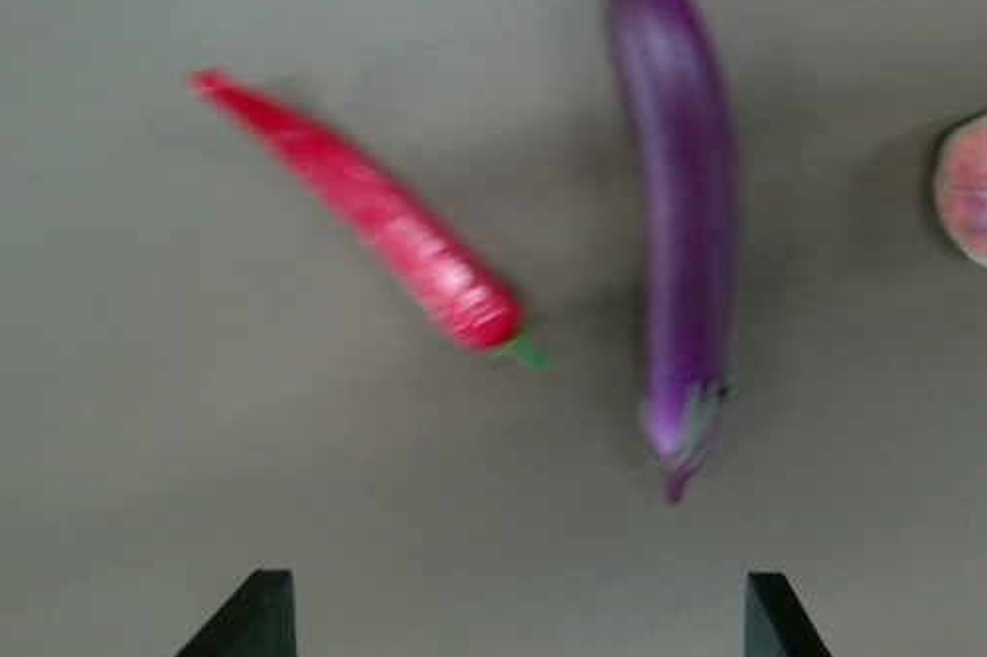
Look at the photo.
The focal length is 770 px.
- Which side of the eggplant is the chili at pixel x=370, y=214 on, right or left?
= left
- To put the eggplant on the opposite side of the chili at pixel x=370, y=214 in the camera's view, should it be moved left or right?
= left
